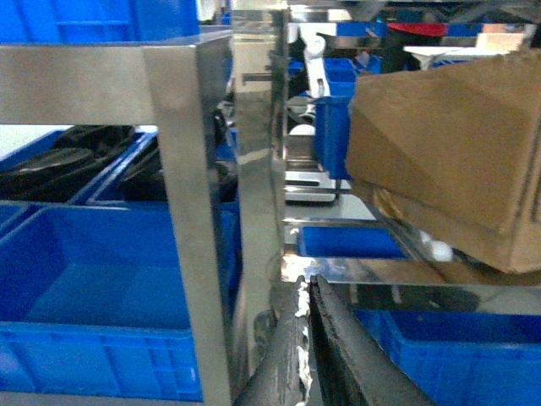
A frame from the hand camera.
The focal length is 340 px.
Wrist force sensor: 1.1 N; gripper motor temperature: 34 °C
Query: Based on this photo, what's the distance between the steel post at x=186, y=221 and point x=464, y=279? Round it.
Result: about 28 centimeters
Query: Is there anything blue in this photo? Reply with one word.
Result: Yes
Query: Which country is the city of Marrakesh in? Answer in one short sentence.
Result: Marrakesh is in Morocco.
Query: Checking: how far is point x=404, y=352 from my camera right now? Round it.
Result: about 58 centimeters
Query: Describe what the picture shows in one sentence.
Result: A dark gripper points toward a metal frame with blue plastic bins around it and a brown cardboard box on the right.
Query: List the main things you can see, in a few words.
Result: Blue bins, metal posts, a cardboard box, dark gripper
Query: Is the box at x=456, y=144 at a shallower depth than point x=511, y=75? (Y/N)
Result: N
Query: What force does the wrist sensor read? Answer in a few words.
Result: 1.1 N
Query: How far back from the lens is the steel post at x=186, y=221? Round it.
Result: about 32 centimeters
